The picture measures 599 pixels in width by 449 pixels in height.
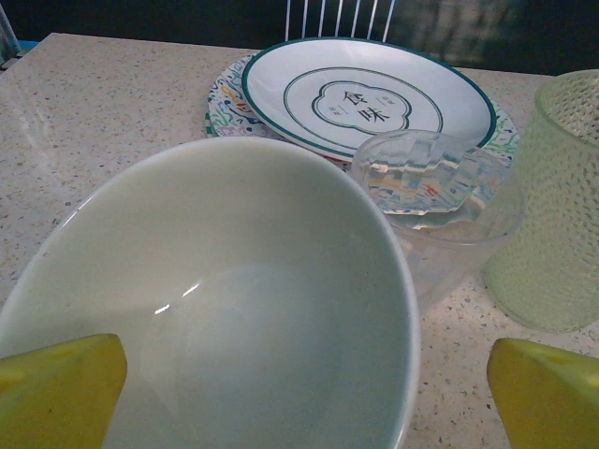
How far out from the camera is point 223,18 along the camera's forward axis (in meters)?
0.395

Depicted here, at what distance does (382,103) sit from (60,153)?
0.838ft

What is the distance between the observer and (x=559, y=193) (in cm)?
15.0

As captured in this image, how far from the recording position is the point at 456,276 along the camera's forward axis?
0.506 feet

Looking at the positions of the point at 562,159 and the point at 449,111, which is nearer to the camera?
the point at 562,159

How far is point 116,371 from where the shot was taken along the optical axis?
92 millimetres

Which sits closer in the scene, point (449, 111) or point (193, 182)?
point (193, 182)

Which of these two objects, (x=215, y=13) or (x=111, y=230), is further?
(x=215, y=13)

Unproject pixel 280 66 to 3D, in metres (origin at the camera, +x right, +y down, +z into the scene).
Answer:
(-0.017, -0.139, 0.321)

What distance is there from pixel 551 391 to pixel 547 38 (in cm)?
48.5

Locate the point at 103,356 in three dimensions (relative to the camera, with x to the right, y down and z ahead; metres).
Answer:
(-0.046, 0.031, 0.085)

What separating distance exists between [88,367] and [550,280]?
20.0 centimetres

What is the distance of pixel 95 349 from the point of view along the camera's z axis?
3.26 inches

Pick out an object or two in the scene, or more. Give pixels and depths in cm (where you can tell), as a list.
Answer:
- white bowl [235, 310]
- clear bowl [440, 187]
- green-rimmed white plate [365, 104]: 31.0 cm
- pale green cup [562, 215]: 15.4 cm
- patterned plate [226, 112]: 28.0 cm

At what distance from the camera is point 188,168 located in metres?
0.110

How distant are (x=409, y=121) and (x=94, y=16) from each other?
14.05 inches

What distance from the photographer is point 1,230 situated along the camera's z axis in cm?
21.1

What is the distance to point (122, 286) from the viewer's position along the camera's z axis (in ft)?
0.375
